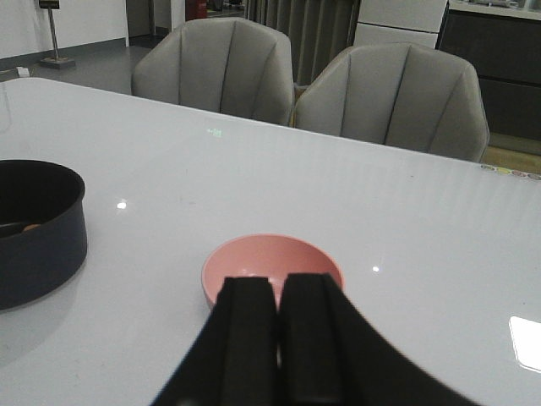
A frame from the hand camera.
the camera and point column 239, row 247 more than 90 cm apart? Answer: No.
Determine whether point column 286, row 309 is located at a distance greater than 17 cm from the camera. Answer: No.
Has point column 505, row 375 got more than 88 cm of space between it and the camera? Answer: No.
